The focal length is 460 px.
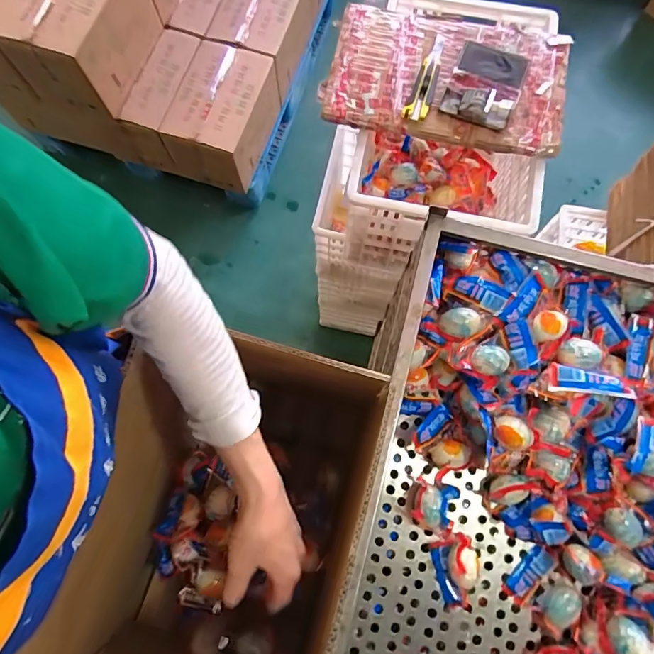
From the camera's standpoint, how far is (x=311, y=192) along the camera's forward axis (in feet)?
5.870

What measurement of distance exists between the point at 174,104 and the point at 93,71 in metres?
0.238

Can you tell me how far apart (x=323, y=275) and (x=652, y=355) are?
2.692 feet

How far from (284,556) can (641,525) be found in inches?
18.77

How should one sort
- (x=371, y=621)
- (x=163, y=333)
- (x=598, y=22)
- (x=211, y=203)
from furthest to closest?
(x=598, y=22)
(x=211, y=203)
(x=371, y=621)
(x=163, y=333)

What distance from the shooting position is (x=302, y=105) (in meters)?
1.945

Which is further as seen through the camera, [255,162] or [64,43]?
[255,162]

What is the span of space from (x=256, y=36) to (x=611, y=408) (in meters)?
1.671

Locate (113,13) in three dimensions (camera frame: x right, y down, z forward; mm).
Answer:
(-625, -920, 1336)

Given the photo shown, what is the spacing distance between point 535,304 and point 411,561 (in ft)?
1.276

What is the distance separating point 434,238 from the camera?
60.1 cm

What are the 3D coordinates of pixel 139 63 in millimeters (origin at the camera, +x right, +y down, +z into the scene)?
(-586, -823, 1422)

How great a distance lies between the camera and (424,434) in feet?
2.069

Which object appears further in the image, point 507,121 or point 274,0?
point 274,0

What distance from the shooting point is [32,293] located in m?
0.260

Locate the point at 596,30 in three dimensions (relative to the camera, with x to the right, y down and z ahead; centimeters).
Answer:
(121.4, -133.5, 205.4)

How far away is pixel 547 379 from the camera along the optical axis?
0.590 m

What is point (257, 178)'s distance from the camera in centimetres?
170.0

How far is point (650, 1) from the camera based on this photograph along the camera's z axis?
6.219 ft

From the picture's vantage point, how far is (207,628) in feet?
2.064

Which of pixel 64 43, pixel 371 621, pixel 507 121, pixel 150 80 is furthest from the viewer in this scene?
pixel 150 80

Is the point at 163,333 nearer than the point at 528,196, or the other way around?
the point at 163,333

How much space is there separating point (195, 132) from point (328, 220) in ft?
1.877
